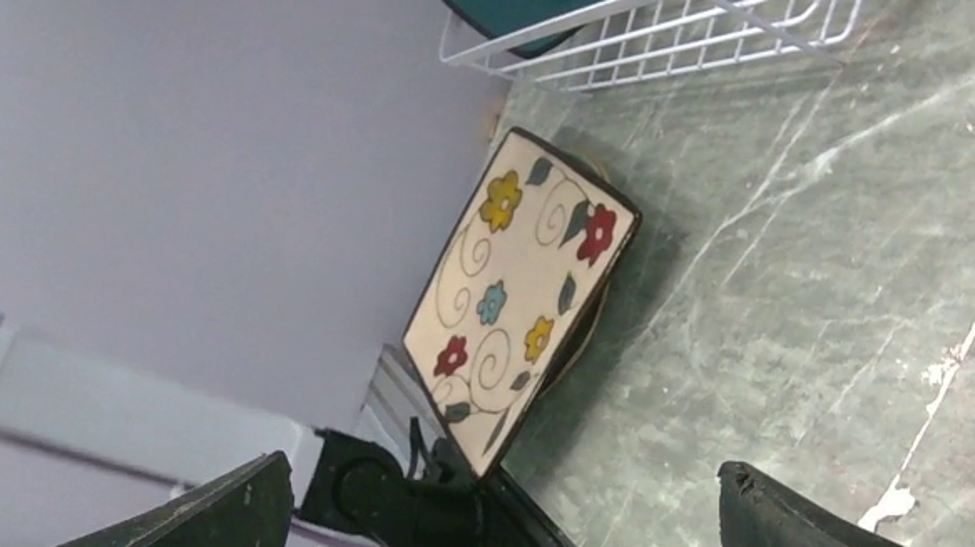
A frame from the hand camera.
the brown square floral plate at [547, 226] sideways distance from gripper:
18 mm to the right
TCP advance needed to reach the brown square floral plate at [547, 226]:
338 mm
